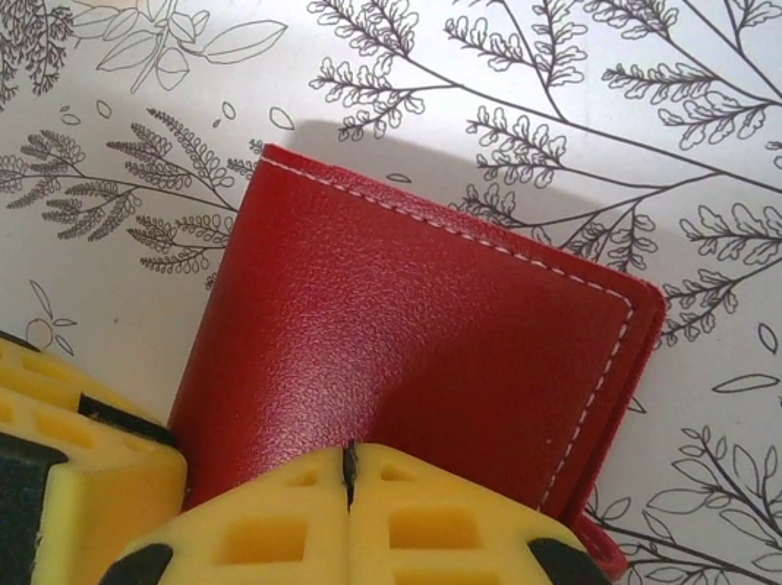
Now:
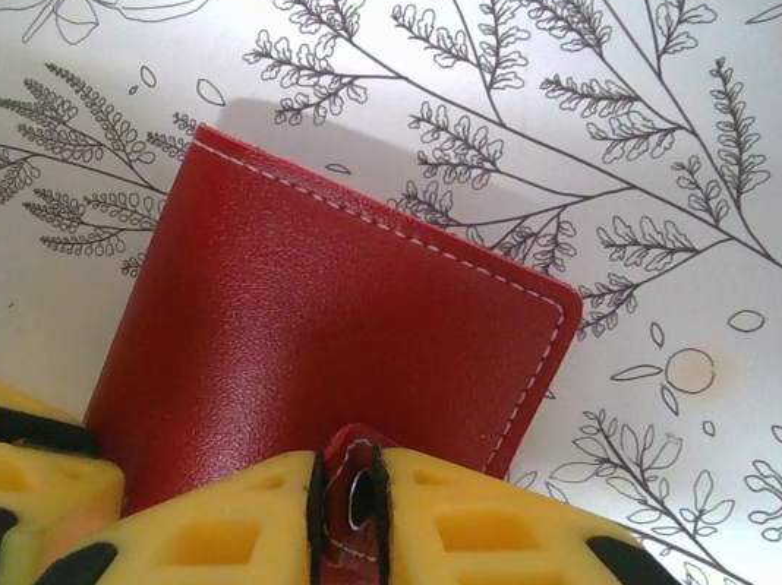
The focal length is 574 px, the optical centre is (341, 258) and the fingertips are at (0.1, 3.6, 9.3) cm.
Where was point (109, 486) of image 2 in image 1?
[167, 465]
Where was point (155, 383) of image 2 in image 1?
[224, 382]
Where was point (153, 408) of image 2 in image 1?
[221, 406]
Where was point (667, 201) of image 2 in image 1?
[763, 184]
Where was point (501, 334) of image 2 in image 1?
[562, 330]
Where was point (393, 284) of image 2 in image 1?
[447, 281]
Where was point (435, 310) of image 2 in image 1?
[488, 302]
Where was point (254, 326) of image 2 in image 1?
[313, 327]
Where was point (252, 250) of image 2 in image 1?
[311, 253]
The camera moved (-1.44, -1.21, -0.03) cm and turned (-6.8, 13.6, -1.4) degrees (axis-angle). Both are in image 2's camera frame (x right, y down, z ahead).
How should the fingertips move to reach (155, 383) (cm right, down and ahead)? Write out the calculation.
Match in image 1: (224, 382)
Lens distortion: small
Without the rotation = (224, 382) rotated by (6.8, -13.6, 1.4) degrees = (73, 314)
Parallax in x = 73 − 155 = -82 px
Pixels from centre = 73 − 341 = -268 px
Depth = (focal length × move right − pixels from centre × move ahead) / parallax = (574 × (-1.44) − (-268) × (-0.03)) / (-82) = (-826.56 − 8.04) / (-82) = -834.6 / (-82) = 10.2 cm
Right of the camera = (x − centre x) × depth / focal length = (155 − 341) × 10.2 / 574 = -3.3 cm
Down from the camera = (y − centre y) × depth / focal length = (383 − 258) × 10.2 / 574 = 2.2 cm
Offset = (right, down, depth) − fingertips = (-3.3, 2.2, 10.2) − (0.1, 3.6, 9.3) = (-3.4, -1.4, 0.9) cm
Between the fingers? maybe
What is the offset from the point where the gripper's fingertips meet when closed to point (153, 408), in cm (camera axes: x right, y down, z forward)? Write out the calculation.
Match in image 1: (221, 406)
Lens distortion: small
Without the rotation = (221, 406) rotated by (6.8, -13.6, 1.4) degrees = (70, 339)
Parallax in x = 70 − 153 = -83 px
Pixels from centre = 70 − 341 = -271 px
Depth = (focal length × move right − pixels from centre × move ahead) / parallax = (574 × (-1.44) − (-271) × (-0.03)) / (-83) = (-826.56 − 8.13) / (-83) = -834.69 / (-83) = 10.1 cm
Right of the camera = (x − centre x) × depth / focal length = (153 − 341) × 10.1 / 574 = -3.3 cm
Down from the camera = (y − centre y) × depth / focal length = (408 − 258) × 10.1 / 574 = 2.6 cm
Offset = (right, down, depth) − fingertips = (-3.3, 2.6, 10.1) − (0.1, 3.6, 9.3) = (-3.4, -1.0, 0.8) cm
Between the fingers? maybe
